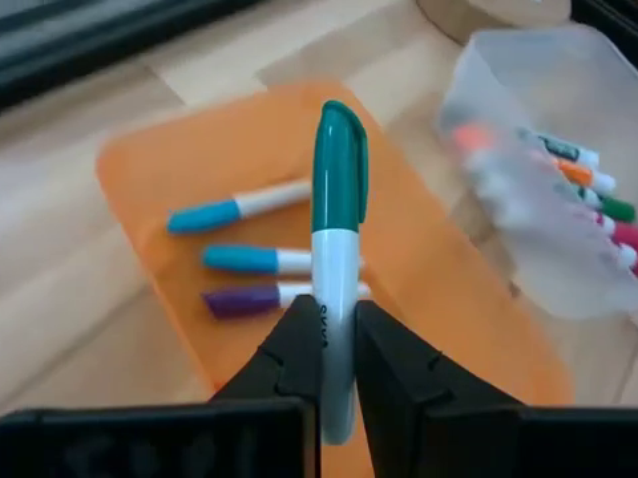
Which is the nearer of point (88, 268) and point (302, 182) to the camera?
point (88, 268)

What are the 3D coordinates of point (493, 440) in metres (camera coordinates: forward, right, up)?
(0.042, 0.017, -0.020)

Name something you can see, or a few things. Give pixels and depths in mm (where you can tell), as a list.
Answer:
- teal cap [338, 152]: 108 mm
- clear bin [565, 173]

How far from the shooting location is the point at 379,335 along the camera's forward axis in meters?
0.084

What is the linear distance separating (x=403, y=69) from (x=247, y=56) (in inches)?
4.47

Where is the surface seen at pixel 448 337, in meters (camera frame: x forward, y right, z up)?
(0.224, 0.066, -0.051)

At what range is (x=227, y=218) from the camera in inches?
8.53

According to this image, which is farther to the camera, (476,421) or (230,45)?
(230,45)

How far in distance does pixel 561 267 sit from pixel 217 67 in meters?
0.243

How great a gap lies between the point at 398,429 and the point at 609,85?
0.348m

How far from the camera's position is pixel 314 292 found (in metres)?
0.102

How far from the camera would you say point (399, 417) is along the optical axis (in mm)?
68

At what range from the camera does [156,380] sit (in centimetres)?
18.1

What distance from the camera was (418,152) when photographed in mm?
280

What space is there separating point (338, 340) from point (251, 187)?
15.7 centimetres

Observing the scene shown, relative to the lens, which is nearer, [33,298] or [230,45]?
[33,298]

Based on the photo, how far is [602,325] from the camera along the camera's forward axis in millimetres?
252

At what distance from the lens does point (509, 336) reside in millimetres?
232
